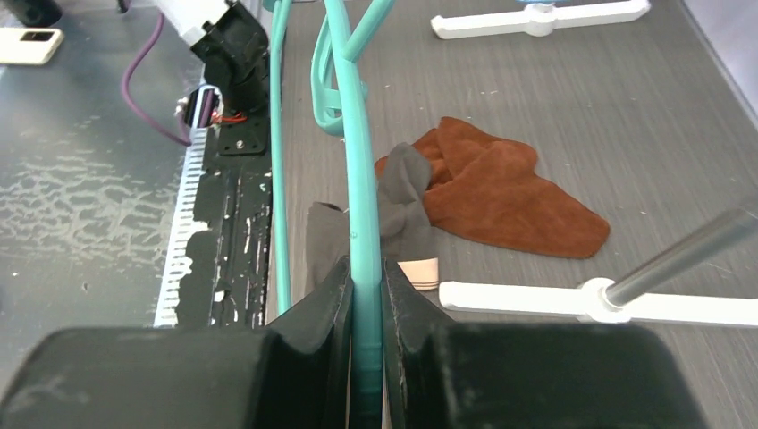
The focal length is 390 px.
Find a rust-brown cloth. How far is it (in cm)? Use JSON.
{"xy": [491, 201], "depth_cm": 47.2}
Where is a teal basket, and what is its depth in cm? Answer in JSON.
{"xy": [346, 49], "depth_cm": 14.1}
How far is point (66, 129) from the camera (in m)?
0.586
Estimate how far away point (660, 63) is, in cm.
62.7
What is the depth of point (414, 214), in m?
0.424
